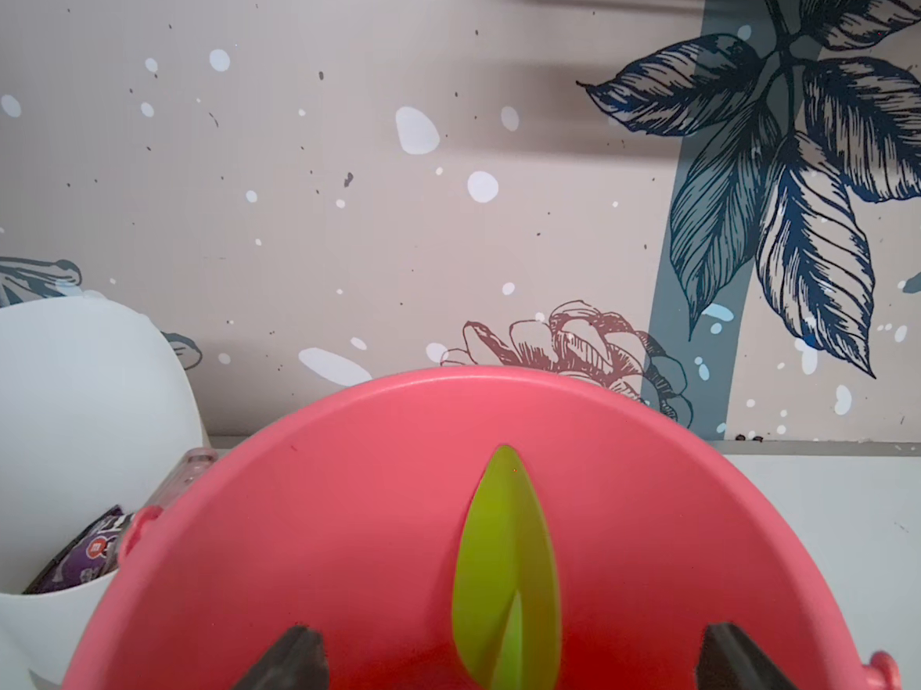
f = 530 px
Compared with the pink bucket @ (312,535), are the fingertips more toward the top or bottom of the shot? Bottom
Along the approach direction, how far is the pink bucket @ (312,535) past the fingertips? 9.9 centimetres
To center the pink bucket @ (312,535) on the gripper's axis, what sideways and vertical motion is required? Left by 8.3 centimetres; down by 7.5 centimetres
